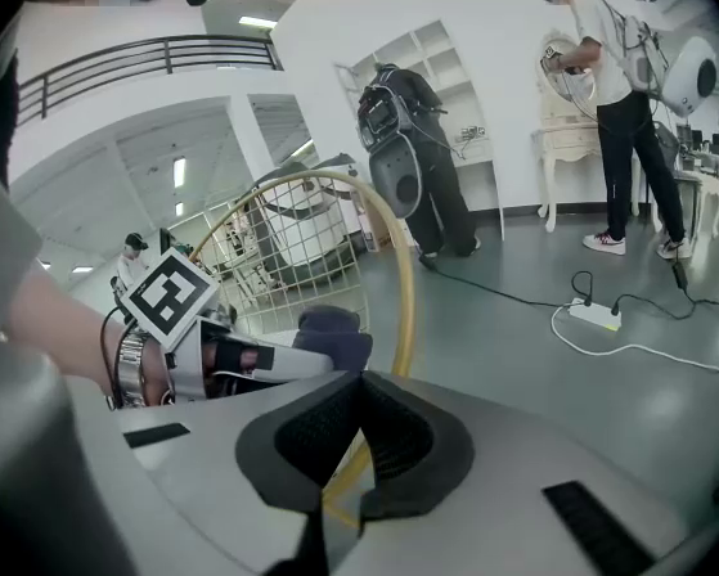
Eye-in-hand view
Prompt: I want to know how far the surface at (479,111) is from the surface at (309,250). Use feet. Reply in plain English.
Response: Between the surface at (479,111) and the surface at (309,250), the distance is 6.2 ft.

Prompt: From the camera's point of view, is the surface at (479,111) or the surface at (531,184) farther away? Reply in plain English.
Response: Measured from the camera, the farther of the surface at (531,184) and the surface at (479,111) is the surface at (531,184).

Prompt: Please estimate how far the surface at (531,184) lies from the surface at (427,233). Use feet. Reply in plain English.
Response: A straight line from the surface at (531,184) to the surface at (427,233) would be 3.9 ft long.

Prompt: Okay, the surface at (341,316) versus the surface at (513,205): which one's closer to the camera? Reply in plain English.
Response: Between the surface at (341,316) and the surface at (513,205), the one more in the foreground is the surface at (341,316).

